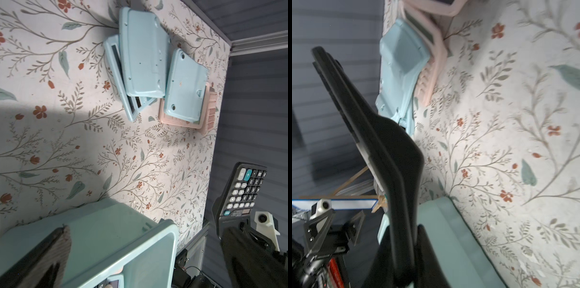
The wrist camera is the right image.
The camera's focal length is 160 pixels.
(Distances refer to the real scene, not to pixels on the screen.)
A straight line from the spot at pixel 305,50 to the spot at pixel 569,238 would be 58 centimeters long.
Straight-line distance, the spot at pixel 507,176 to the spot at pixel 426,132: 19 centimeters.
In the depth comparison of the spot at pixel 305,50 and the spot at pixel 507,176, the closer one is the spot at pixel 507,176.
